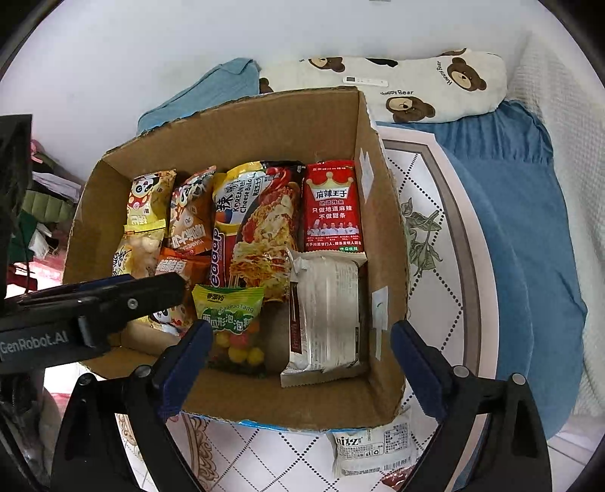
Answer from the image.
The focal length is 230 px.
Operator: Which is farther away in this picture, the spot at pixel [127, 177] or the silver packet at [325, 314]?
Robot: The spot at pixel [127, 177].
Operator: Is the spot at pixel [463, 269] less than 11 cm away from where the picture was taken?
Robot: No.
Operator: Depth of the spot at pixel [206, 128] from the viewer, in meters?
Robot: 0.196 m.
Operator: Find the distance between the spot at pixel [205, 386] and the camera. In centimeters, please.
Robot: 14.9 cm.
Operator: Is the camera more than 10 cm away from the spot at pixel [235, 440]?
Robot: Yes.
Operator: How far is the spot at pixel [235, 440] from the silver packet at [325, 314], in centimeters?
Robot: 19.3 cm.
